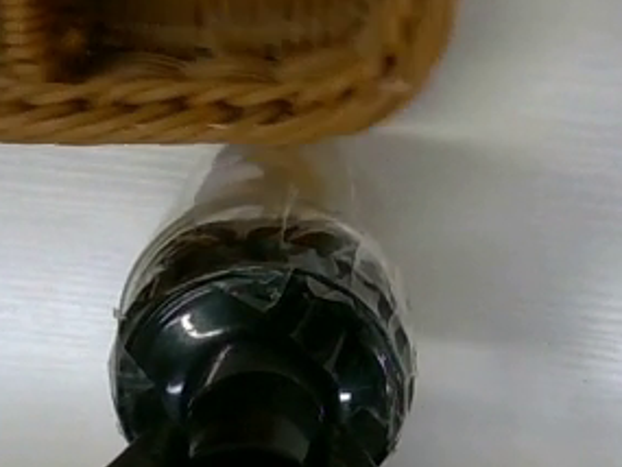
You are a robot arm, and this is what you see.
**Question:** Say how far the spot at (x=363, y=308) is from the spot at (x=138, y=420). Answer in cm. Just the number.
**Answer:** 4.7

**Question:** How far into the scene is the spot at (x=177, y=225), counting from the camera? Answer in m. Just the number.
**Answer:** 0.181

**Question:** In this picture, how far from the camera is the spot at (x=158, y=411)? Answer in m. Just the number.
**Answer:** 0.156

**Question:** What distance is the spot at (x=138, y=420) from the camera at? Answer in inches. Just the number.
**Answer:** 6.2

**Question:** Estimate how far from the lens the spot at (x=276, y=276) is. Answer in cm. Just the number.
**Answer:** 15.7

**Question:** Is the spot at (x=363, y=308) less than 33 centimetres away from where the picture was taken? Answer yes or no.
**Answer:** yes

